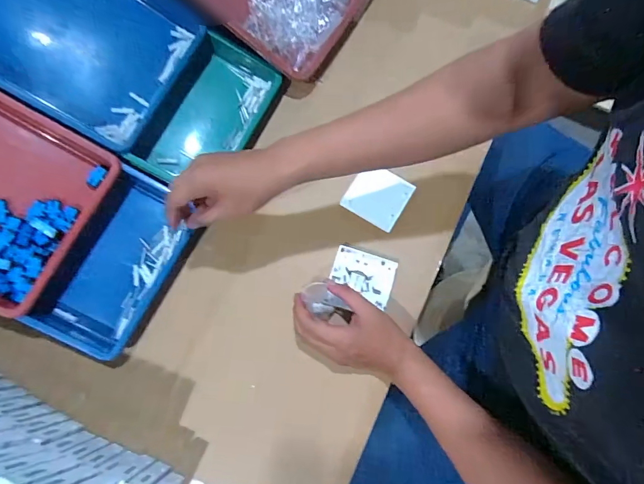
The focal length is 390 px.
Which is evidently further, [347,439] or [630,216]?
[347,439]

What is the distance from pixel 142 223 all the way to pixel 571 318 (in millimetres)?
522

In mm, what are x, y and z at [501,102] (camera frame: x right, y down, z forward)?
(174, -135, 373)

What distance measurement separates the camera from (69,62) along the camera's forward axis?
0.541 meters

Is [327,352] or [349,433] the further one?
[349,433]

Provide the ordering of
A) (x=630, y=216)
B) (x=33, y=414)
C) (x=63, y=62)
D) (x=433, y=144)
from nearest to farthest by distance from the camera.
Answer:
(x=630, y=216) < (x=433, y=144) < (x=33, y=414) < (x=63, y=62)

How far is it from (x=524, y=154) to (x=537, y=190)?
60 millimetres

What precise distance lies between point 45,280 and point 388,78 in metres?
0.585

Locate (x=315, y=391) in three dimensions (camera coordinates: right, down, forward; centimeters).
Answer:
(-1.1, 23.6, 60.7)

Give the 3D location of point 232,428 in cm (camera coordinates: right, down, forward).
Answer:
(-12.7, 26.6, 54.9)

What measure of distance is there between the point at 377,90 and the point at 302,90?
125 mm

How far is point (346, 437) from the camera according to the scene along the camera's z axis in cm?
56.8

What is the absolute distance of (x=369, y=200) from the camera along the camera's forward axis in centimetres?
58.1

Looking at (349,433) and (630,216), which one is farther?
(349,433)

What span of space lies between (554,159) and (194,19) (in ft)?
1.926

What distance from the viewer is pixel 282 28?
2.030 ft

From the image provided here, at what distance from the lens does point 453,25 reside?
0.661 meters

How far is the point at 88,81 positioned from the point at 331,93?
14.17 inches

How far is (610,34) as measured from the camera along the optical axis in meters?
0.286

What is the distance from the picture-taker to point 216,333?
0.590m

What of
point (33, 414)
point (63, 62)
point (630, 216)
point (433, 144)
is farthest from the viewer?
point (63, 62)

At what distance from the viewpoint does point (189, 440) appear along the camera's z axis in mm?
501

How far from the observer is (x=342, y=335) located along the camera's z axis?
0.466 metres
